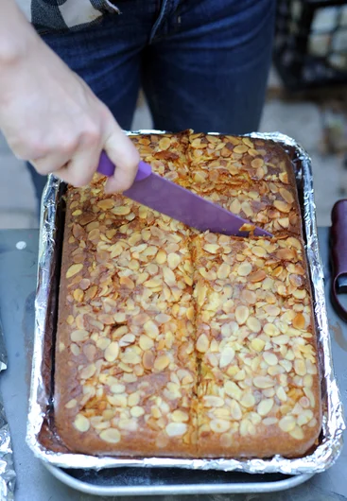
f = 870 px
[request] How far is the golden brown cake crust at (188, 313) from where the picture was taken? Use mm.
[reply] ~939 mm
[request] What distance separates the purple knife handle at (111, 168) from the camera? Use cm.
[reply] ~86.6 cm
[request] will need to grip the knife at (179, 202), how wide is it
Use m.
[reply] ~0.034 m
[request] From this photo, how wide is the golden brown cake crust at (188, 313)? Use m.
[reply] ~0.272 m
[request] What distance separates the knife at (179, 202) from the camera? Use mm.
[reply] ~957 mm
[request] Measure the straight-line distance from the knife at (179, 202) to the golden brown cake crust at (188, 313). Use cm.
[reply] ~12.3 cm
